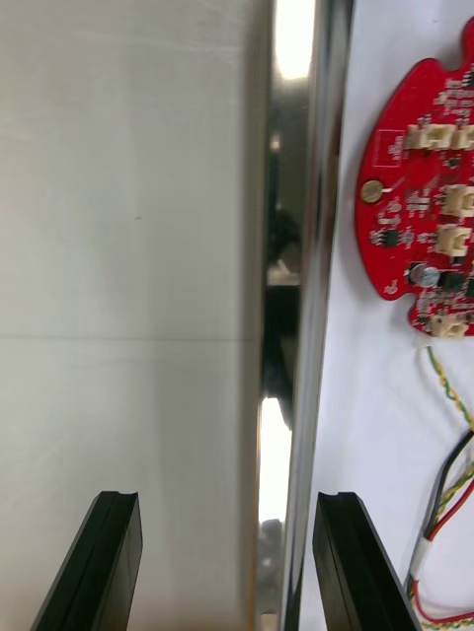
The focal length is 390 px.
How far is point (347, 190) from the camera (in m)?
0.125
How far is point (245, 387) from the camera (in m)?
0.151
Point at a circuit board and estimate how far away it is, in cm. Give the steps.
Location: (415, 195)
Edge pixels: (414, 66), (414, 326)
Span in the image = 326 - 66 = 260 px
Real span ≈ 7.9 cm
Depth = focal length · real span / span in the image = 390 · 7.9 / 260 = 11.8 cm
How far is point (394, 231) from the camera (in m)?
0.122
